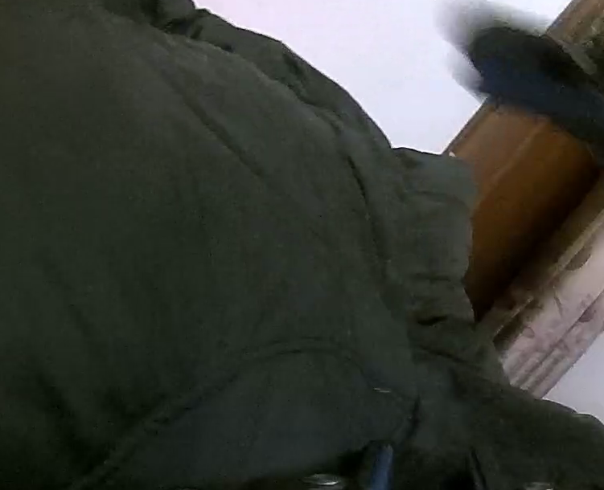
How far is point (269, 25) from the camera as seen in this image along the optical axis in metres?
0.531

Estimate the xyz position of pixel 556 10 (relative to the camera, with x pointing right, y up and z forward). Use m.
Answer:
(0.328, 0.331, 0.713)

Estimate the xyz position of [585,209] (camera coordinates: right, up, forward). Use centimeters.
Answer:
(55.2, 8.0, 107.7)

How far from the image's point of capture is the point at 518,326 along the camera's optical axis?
1117 millimetres

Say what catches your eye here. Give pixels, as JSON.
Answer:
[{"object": "large dark quilted jacket", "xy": [52, 202]}]

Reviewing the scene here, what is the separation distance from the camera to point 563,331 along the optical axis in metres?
1.154

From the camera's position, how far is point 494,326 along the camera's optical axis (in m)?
1.142

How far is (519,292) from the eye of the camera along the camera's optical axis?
3.687 feet

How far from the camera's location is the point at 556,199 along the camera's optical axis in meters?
1.079

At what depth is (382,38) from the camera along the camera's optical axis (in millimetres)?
610

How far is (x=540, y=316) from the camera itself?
3.600ft
